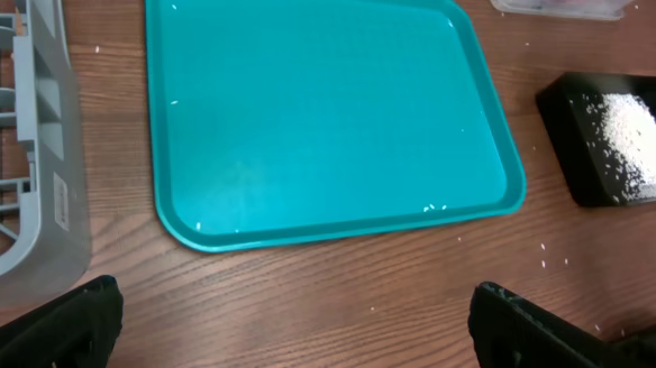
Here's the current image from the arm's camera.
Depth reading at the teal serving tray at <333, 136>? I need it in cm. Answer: From the viewpoint of this photo, the teal serving tray at <333, 136> is 37.8 centimeters away.
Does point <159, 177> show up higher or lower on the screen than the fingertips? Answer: In the picture, point <159, 177> appears higher than the fingertips.
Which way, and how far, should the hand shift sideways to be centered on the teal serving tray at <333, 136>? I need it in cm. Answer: The lateral move that lines the hand up with the teal serving tray at <333, 136> is 3.7 centimeters to the right.
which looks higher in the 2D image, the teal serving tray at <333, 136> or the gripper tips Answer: The teal serving tray at <333, 136> is higher in the 2D image.
